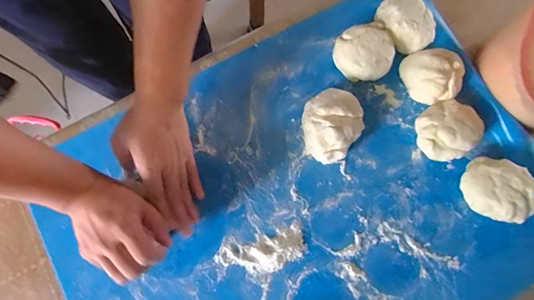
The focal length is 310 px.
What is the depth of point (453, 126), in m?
0.410
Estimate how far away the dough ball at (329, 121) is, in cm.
43.4
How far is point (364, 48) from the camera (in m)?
0.435
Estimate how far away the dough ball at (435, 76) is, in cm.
45.1
